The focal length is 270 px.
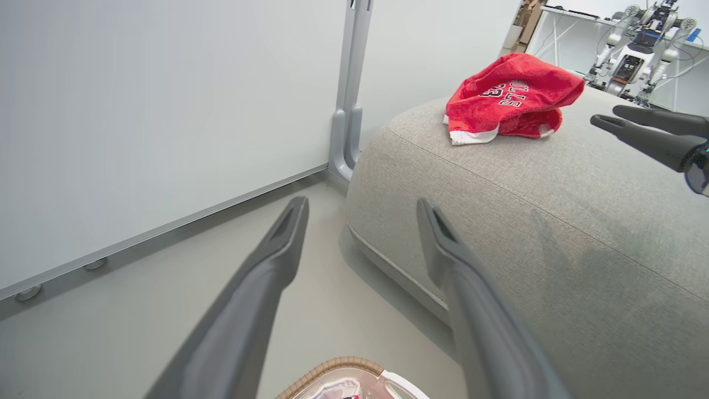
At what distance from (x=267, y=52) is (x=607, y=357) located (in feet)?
2.17

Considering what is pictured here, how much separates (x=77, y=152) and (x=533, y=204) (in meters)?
0.61

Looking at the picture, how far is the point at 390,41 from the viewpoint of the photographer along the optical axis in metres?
0.71

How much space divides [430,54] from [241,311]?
0.97 meters

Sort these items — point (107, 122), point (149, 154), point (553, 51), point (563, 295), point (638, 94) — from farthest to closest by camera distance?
point (553, 51), point (638, 94), point (149, 154), point (107, 122), point (563, 295)

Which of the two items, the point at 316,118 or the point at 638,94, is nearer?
the point at 316,118

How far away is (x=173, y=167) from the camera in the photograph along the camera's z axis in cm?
47.5

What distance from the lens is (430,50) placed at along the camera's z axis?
858mm

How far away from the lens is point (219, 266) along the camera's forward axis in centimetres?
54.8

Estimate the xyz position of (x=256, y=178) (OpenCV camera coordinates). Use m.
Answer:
(-0.231, -0.023, 0.627)

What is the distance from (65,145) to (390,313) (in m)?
0.58

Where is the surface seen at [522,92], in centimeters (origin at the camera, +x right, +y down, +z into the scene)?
(22.7, -13.1, 36.5)

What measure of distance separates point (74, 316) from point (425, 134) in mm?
654

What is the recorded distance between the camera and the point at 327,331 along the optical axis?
481mm

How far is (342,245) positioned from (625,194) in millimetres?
506

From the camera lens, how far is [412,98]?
947 millimetres

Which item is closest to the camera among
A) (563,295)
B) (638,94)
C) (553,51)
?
(563,295)

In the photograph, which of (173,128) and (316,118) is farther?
(316,118)

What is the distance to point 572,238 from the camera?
30.3 cm

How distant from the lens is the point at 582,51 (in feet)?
10.27

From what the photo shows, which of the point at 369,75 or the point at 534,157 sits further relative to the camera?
the point at 369,75

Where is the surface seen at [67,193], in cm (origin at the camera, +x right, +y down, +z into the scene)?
(-42.4, 0.7, 37.5)

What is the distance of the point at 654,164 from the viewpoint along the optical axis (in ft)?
1.32
